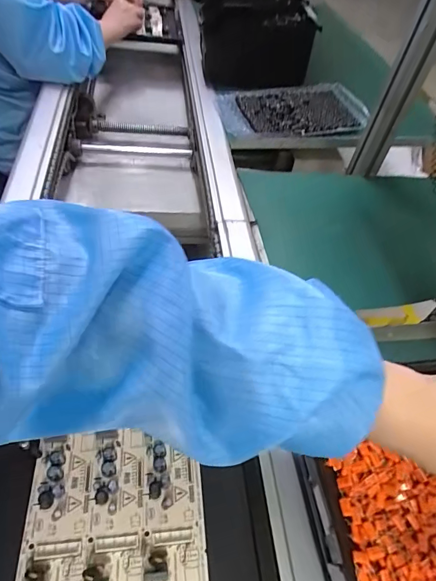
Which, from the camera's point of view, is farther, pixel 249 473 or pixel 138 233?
pixel 249 473

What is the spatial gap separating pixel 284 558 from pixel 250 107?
0.65 m

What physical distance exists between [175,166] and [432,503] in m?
0.67

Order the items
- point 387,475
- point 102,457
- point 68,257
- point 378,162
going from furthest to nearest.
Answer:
point 378,162, point 102,457, point 387,475, point 68,257

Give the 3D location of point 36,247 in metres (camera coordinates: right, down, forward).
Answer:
(-0.096, -0.023, 0.201)

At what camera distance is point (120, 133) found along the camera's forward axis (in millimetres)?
758

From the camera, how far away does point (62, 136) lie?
0.57m

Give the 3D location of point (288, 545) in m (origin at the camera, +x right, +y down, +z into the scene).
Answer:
(0.056, 0.202, 0.300)

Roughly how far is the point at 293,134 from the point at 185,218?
0.23 m

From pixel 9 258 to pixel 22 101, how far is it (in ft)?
2.42

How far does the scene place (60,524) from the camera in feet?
0.96

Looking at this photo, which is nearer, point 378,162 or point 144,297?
point 144,297

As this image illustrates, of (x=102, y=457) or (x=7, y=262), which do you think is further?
(x=102, y=457)

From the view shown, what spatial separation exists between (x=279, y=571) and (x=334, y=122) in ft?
2.09

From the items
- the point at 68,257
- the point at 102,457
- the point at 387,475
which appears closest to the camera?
the point at 68,257

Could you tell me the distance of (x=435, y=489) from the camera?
28.6 cm

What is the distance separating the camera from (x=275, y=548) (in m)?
0.30

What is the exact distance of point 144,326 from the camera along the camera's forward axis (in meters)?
0.20

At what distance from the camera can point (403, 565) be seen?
9.77 inches

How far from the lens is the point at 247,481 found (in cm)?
32.2

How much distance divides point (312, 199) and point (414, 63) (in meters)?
0.23

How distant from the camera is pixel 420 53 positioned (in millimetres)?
497

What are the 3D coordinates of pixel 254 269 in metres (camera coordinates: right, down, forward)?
(0.023, -0.013, 0.241)
